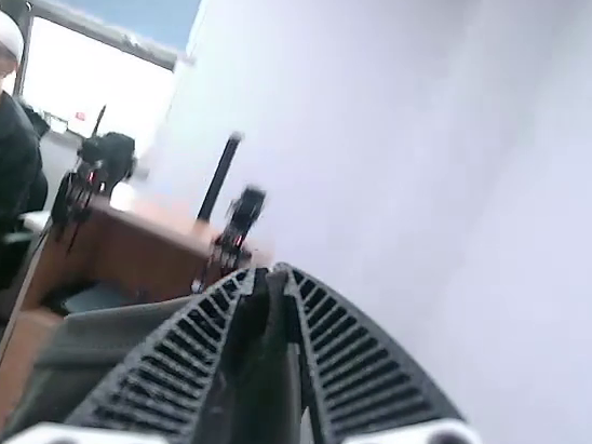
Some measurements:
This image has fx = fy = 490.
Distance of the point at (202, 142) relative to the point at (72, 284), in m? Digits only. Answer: 1.022
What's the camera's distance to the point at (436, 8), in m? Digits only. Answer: 2.094
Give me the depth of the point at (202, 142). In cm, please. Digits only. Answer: 214.3
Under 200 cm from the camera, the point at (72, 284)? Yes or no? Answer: Yes.
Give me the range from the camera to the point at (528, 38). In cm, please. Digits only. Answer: 181.0
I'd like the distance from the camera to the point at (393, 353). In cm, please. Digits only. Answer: 9.8
